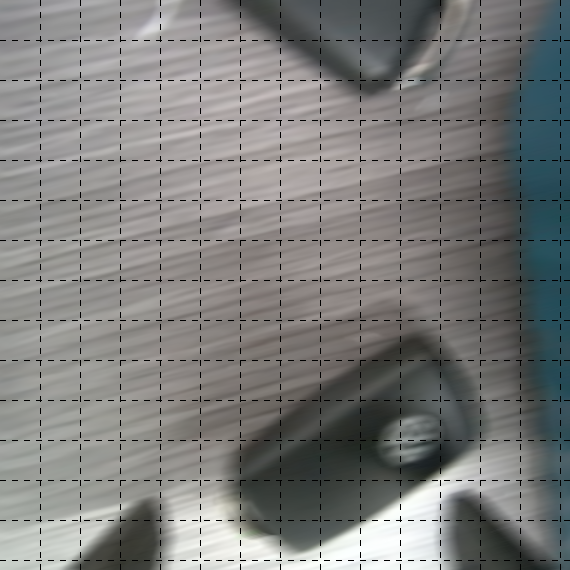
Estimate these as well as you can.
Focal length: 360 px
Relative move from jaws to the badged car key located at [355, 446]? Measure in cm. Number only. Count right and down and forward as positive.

+1.4, -1.9, +0.5

